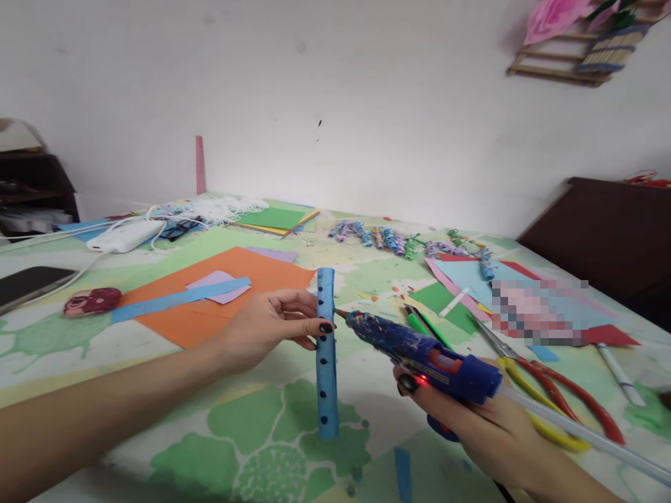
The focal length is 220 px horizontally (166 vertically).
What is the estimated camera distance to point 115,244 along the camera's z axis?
0.381m

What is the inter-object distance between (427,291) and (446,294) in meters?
0.036

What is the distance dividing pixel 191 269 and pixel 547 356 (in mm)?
586

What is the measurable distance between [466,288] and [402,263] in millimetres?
142

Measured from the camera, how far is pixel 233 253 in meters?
0.450

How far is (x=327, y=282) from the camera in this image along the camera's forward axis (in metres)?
0.220

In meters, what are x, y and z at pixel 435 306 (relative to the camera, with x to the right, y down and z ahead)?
(0.171, 0.129, 0.403)

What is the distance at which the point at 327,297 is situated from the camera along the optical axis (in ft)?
0.706

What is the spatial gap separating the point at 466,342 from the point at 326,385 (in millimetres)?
247

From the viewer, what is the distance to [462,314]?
1.307ft

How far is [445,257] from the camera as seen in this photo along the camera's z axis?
0.582 meters

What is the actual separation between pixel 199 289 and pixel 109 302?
0.359 ft

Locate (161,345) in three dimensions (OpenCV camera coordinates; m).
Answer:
(-0.203, 0.146, 0.234)

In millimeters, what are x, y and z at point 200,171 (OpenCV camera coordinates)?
(-528, -416, 806)

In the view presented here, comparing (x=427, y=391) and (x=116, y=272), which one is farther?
(x=116, y=272)

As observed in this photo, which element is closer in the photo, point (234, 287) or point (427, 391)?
point (427, 391)

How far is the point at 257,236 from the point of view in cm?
54.7

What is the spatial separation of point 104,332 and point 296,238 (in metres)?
0.419

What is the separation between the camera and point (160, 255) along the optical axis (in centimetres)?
39.7

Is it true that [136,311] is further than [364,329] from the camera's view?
Yes

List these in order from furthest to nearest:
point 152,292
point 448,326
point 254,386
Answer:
1. point 448,326
2. point 152,292
3. point 254,386

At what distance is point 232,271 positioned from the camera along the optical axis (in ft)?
1.263

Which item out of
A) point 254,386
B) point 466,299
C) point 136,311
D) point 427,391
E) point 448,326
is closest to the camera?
point 427,391
